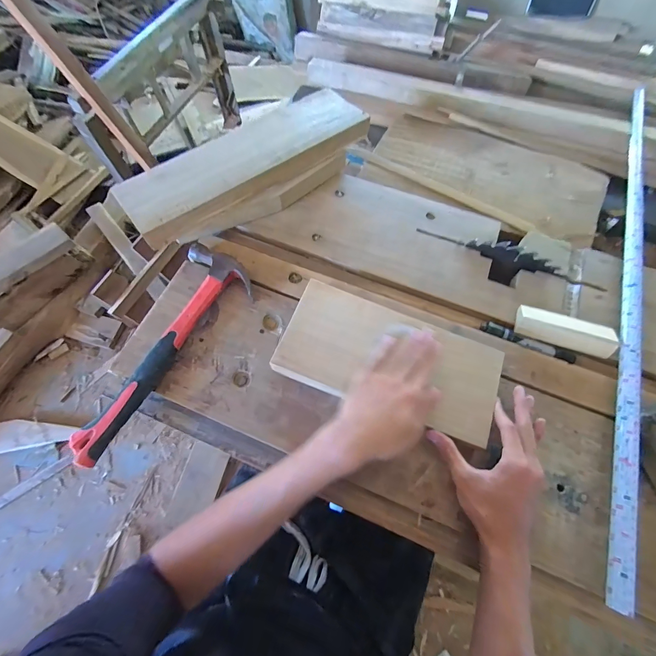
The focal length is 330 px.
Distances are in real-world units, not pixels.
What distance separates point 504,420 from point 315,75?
853 mm

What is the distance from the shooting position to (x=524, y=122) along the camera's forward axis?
27.60 inches

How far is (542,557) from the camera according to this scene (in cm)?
37.0

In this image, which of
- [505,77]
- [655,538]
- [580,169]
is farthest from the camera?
[505,77]

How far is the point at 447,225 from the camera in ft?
1.862

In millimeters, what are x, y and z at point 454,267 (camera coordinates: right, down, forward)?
(204, -98, 529)

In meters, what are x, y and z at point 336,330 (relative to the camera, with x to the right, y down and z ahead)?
(0.011, 0.003, 0.438)

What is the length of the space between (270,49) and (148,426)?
2297 mm

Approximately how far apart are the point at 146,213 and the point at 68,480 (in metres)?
1.197

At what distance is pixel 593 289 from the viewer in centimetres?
51.4

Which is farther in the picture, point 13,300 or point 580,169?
point 13,300

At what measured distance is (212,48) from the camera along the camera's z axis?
1266mm

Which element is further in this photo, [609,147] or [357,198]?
[609,147]

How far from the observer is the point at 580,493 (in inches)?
15.60

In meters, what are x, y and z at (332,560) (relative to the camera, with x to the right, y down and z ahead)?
(0.007, 0.368, 0.518)

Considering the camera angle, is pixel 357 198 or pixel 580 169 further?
pixel 580 169

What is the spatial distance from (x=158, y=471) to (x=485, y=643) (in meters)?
1.177

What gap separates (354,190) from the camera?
1.969ft

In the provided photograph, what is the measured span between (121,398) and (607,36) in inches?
51.51

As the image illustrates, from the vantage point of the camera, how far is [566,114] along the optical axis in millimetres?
715

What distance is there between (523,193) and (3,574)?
1822 mm

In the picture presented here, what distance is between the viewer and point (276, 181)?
538mm

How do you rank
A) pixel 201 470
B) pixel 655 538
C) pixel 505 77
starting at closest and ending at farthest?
pixel 655 538 < pixel 505 77 < pixel 201 470
